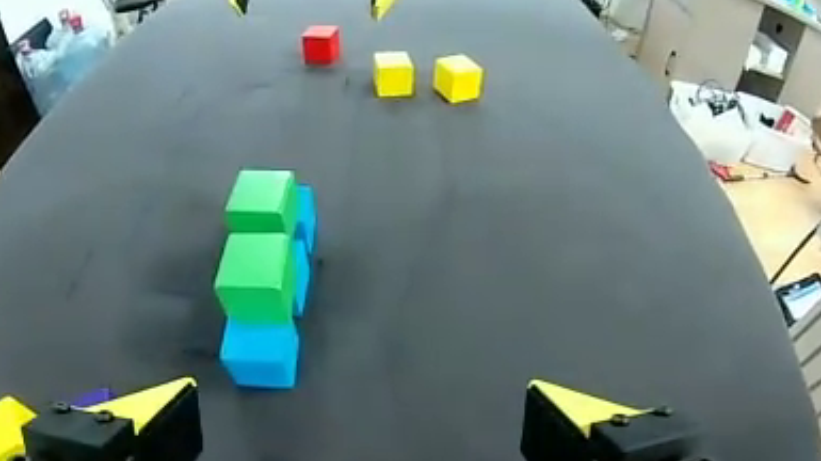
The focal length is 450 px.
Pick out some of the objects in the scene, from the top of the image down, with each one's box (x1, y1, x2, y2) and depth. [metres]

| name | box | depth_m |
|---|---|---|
| red cube | [303, 26, 341, 66] | 0.421 |
| yellow cube | [373, 51, 416, 98] | 0.371 |
| yellow cube | [433, 55, 484, 105] | 0.361 |
| white storage bin | [670, 81, 751, 164] | 1.392 |
| green cube | [226, 169, 299, 237] | 0.217 |
| blue cube | [294, 184, 318, 252] | 0.253 |
| green cube | [215, 233, 296, 324] | 0.185 |
| blue cube | [220, 320, 299, 388] | 0.191 |

